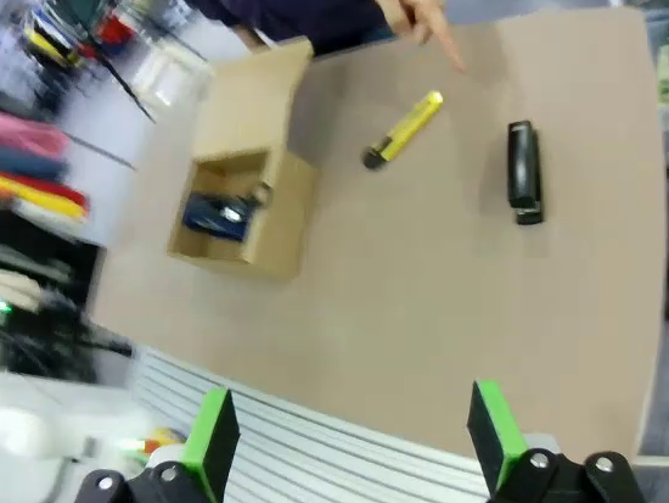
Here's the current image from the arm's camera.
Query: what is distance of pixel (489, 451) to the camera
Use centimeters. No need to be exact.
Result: Approx. 11 centimeters
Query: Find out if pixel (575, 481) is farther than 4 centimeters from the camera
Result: Yes
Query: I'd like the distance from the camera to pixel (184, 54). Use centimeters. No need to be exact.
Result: Approx. 274 centimeters
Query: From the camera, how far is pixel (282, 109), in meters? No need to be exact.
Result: Approx. 0.65 meters
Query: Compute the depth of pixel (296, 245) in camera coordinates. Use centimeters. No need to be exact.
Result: Approx. 66 centimeters
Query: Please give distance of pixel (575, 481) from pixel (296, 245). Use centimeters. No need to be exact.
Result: Approx. 59 centimeters
